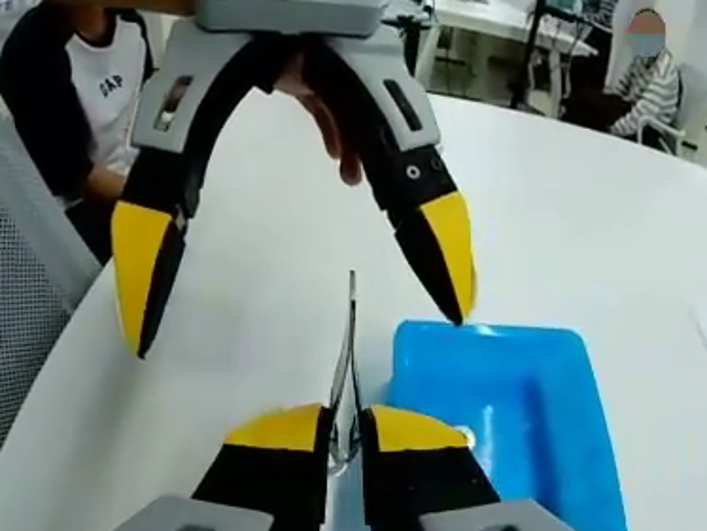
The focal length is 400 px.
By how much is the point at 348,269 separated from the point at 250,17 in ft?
0.726

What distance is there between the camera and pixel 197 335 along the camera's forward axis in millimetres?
262

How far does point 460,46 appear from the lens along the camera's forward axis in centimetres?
269.1

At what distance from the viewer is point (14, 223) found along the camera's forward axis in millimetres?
220

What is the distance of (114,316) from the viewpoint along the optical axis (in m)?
0.260

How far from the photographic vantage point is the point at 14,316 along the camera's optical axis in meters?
0.221

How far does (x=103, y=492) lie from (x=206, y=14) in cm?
25.0

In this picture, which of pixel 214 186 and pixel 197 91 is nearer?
pixel 197 91

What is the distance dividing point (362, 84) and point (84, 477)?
26.1cm

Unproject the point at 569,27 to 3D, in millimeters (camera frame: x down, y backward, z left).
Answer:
(-1259, -1649, -1188)

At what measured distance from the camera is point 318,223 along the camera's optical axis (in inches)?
14.17

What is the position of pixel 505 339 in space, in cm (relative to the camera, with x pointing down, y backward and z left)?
(4.6, -22.7, -9.1)

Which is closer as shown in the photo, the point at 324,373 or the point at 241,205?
the point at 324,373

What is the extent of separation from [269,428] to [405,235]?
0.090 meters

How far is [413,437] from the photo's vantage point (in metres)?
0.092

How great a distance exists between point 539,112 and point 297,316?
2274mm

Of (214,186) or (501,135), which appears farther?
(501,135)

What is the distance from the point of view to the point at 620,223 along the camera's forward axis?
1.372 ft

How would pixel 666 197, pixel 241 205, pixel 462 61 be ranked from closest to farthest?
1. pixel 241 205
2. pixel 666 197
3. pixel 462 61

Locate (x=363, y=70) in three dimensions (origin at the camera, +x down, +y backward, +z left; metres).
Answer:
(-0.080, -0.152, -0.004)

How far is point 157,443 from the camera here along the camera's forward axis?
20.2 cm

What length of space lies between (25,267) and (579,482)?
15.87 inches

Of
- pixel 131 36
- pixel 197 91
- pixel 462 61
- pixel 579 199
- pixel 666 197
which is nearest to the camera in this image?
pixel 197 91
